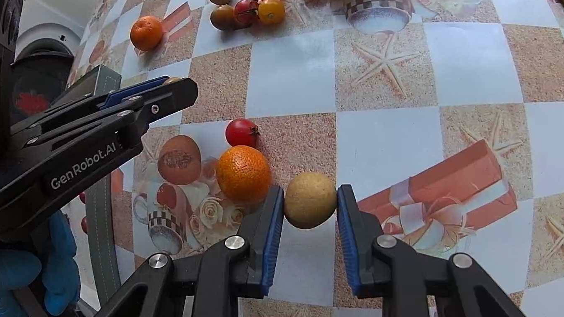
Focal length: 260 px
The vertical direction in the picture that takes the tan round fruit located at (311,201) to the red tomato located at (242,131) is up.
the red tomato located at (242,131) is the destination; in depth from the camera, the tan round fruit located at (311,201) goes farther
